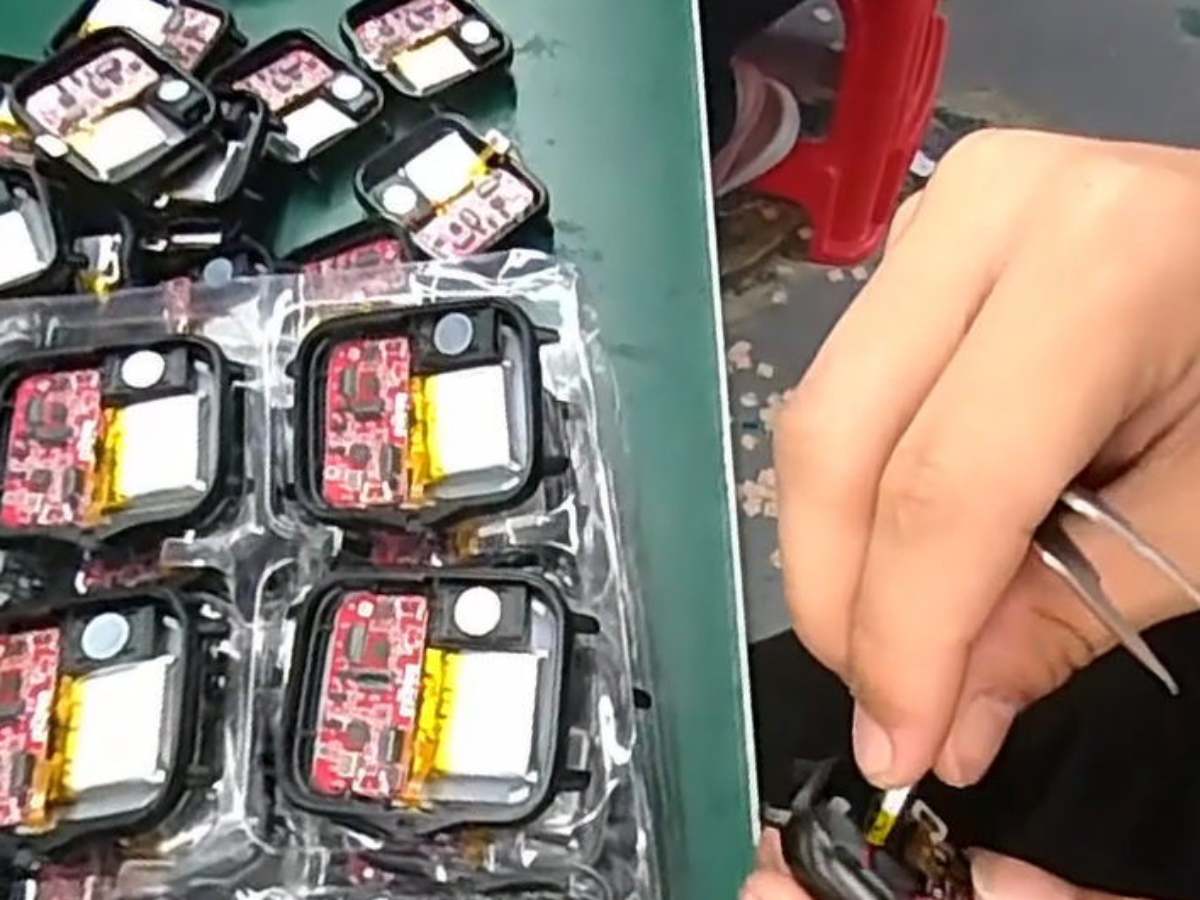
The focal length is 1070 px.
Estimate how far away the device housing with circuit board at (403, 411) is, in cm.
18.2
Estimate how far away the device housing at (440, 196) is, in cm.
27.5
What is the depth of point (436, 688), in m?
0.159
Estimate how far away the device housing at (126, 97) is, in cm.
25.7
